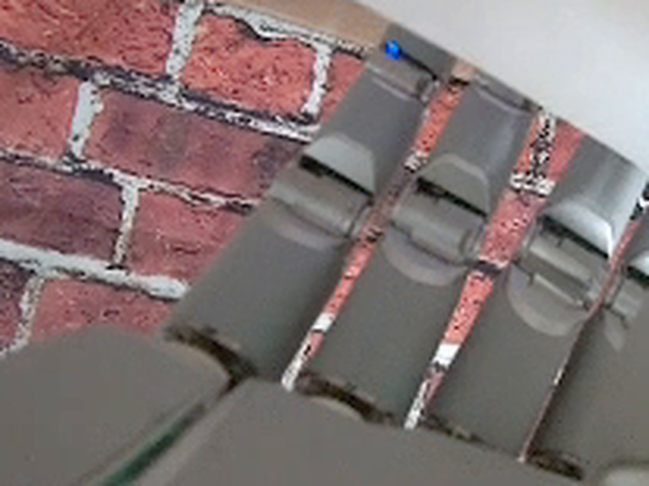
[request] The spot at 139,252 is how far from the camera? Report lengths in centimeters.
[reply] The depth is 58.5 centimeters.
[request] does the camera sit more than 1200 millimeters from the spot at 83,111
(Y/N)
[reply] N.
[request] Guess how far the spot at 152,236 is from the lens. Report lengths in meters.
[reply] Estimated at 0.585 meters.
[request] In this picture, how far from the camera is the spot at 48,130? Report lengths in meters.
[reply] I'd estimate 0.602 meters.
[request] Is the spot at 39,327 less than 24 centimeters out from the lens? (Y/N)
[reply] N.
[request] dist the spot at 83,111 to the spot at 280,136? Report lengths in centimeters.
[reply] Roughly 13.9 centimeters in a straight line.
